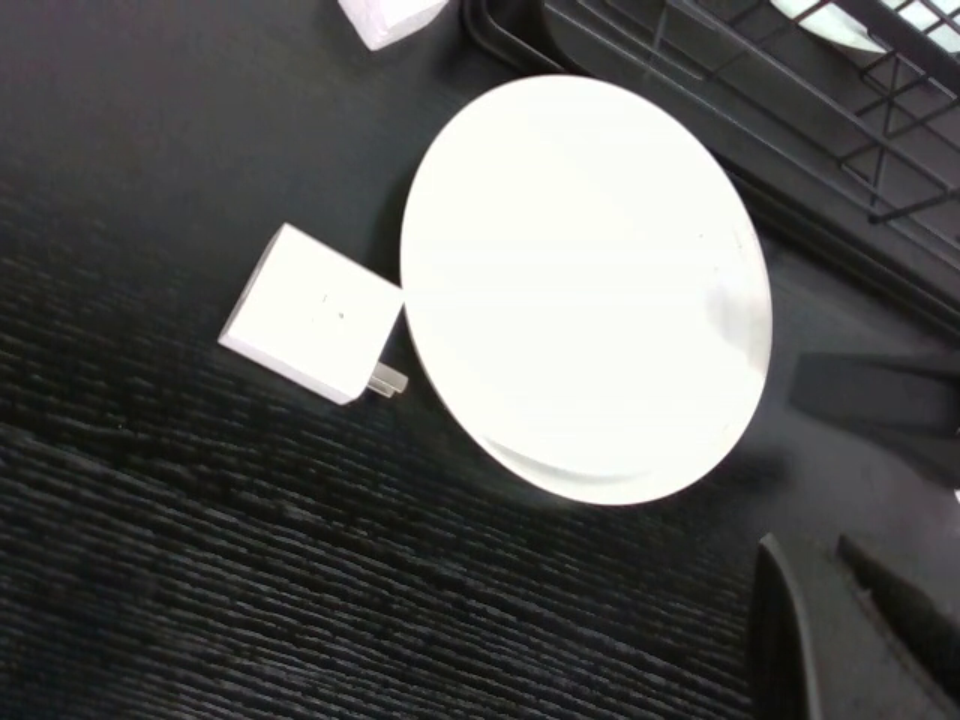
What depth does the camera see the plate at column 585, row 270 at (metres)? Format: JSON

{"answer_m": 0.422}

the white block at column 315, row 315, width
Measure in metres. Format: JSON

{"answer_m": 0.054}

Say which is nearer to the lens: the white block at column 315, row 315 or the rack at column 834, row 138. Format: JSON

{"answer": "white block"}

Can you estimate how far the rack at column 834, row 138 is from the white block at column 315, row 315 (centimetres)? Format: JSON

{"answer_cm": 31.4}

